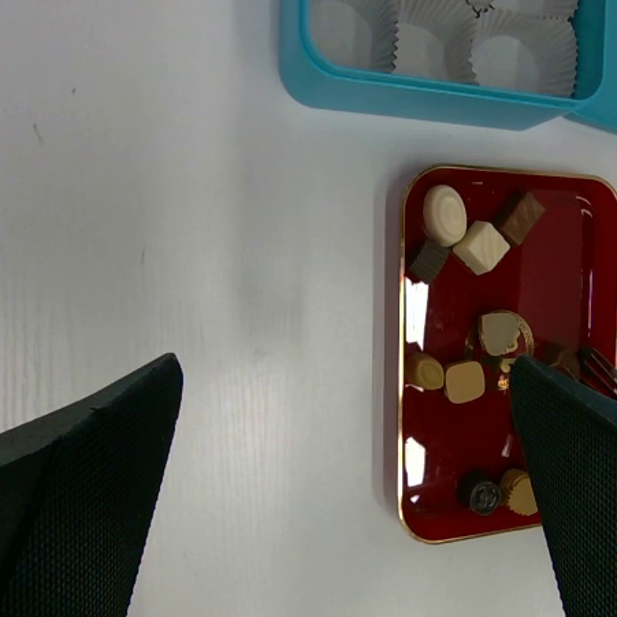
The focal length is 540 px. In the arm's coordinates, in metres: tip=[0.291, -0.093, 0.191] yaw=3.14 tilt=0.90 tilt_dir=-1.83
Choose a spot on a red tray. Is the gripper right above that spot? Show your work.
Red tray: at (557, 281)
Where the gripper would land: (257, 331)
Offset right in the image ≈ 0.209 m
Offset up in the image ≈ 0.030 m
Image right, in the arm's axes = (cos(yaw), sin(yaw)) = (cos(3.14), sin(3.14)) = (-1.000, 0.002)
Image up, in the arm's axes = (-sin(yaw), cos(yaw)) = (-0.002, -1.000)
Move = offset right × image right + offset up × image up = 0.209 × (-1.000, 0.002) + 0.030 × (-0.002, -1.000) = (-0.209, -0.030) m
New position = tip + move = (0.291, -0.093) + (-0.209, -0.030) = (0.082, -0.123) m
Length of the move = √((-0.209)² + (-0.030)²) = 0.211 m
Lined up (within 0.02 m)? 0.211 ≥ 0.02, so no
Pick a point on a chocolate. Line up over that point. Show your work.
Chocolate: at (524, 209)
Where the gripper would land: (257, 331)
Offset right in the image ≈ 0.170 m
Offset up in the image ≈ 0.076 m
Image right, in the arm's axes = (cos(yaw), sin(yaw)) = (cos(3.14), sin(3.14)) = (-1.000, 0.002)
Image up, in the arm's axes = (-sin(yaw), cos(yaw)) = (-0.002, -1.000)
Move = offset right × image right + offset up × image up = 0.170 × (-1.000, 0.002) + 0.076 × (-0.002, -1.000) = (-0.170, -0.076) m
New position = tip + move = (0.291, -0.093) + (-0.170, -0.076) = (0.121, -0.169) m
Length of the move = √((-0.170)² + (-0.076)²) = 0.186 m
Lined up before moving (within 0.02 m)? 0.186 ≥ 0.02, so no
